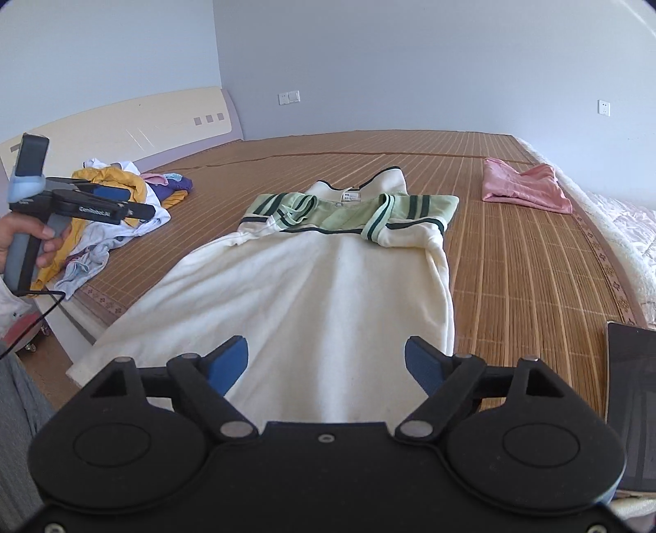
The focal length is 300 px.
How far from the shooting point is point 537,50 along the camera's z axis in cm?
105.3

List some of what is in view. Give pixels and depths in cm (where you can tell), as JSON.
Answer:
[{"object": "socket", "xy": [603, 107]}, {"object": "cream headboard", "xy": [143, 119], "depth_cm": 149.3}]

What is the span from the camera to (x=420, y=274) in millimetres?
288

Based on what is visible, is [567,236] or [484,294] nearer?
[484,294]

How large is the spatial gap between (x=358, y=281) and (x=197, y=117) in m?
2.111

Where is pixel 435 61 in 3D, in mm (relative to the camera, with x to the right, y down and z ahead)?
(642, -1205, 1395)

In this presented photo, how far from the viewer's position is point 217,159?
1.415 metres

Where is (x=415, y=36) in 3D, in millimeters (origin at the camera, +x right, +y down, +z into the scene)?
(532, -1364, 1355)

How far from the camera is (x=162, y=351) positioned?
25.2 centimetres

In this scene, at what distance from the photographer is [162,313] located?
30.1 centimetres

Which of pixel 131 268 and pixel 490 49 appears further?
pixel 490 49

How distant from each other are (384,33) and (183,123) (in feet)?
4.711

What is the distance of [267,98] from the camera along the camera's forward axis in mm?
1998

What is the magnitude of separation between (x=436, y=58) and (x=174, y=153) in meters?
1.734

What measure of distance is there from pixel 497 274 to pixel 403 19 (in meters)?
1.835

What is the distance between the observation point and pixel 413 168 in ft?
2.295

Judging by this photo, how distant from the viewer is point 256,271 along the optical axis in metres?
0.350

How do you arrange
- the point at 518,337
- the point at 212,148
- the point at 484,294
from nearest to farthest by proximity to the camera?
the point at 518,337, the point at 484,294, the point at 212,148
